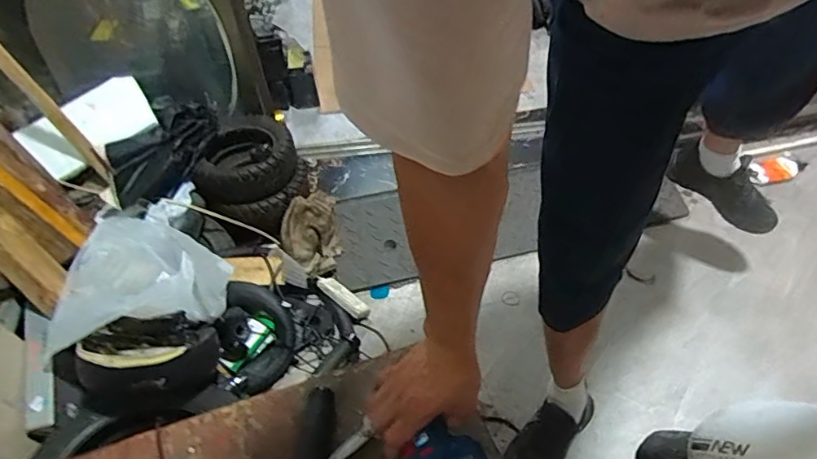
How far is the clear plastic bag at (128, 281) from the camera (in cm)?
106.9
